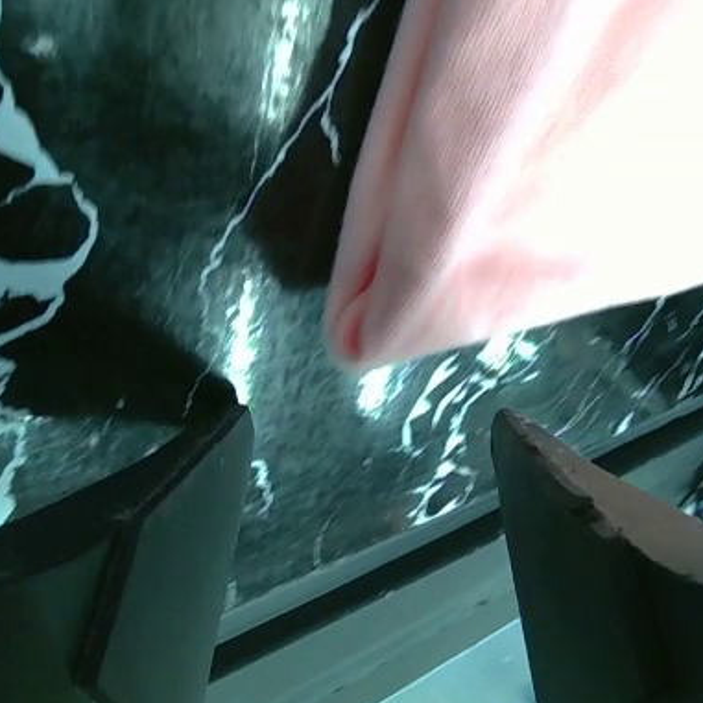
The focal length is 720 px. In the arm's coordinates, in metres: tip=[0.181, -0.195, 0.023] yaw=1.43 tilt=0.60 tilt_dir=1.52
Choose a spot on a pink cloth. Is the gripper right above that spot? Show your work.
Pink cloth: at (657, 89)
Going straight down, the gripper lands at: (323, 372)
Error right in the image ≈ 0.067 m
Error up in the image ≈ 0.055 m
Image right, in the arm's axes = (cos(yaw), sin(yaw)) = (cos(1.43), sin(1.43)) = (0.140, 0.990)
Image up, in the arm's axes = (-sin(yaw), cos(yaw)) = (-0.990, 0.140)
Move = error right × image right + error up × image up = 0.067 × (0.140, 0.990) + 0.055 × (-0.990, 0.140) = (-0.045, 0.074) m
New position = tip + move = (0.181, -0.195) + (-0.045, 0.074) = (0.136, -0.121) m
Length of the move = √((-0.045)² + 0.074²) = 0.087 m
Lined up (within 0.02 m)? 0.087 ≥ 0.02, so no
